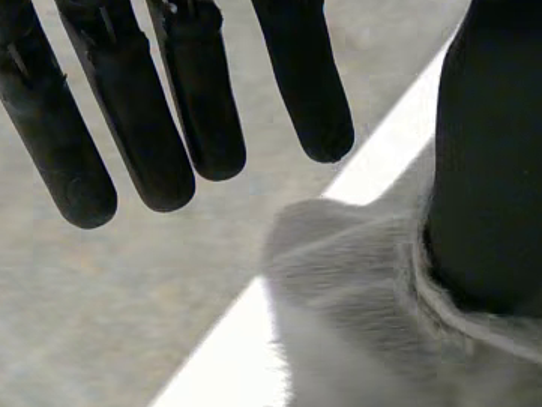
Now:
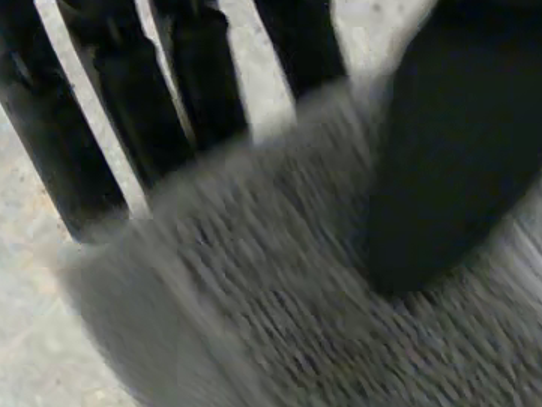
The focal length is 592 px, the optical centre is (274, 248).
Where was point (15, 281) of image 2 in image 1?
[61, 272]
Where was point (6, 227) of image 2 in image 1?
[45, 228]
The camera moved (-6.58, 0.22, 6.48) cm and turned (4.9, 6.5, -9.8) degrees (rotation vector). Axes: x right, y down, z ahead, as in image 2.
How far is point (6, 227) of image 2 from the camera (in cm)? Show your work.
Match in image 1: (45, 228)
Lens distortion: small
With the camera's turn undone = (45, 228) rotated by (-4.9, -6.5, 9.8) degrees = (-32, 232)
Parallax in x = -32 - 6 = -38 px
Pixels from centre = -32 - 274 = -306 px
Depth = (focal length * move right - pixels from centre * move ahead) / parallax = (592 * (-6.58) - (-306) * 6.48) / (-38) = (-3895.36 - (-1982.88)) / (-38) = -1912.48 / (-38) = 50.3 cm
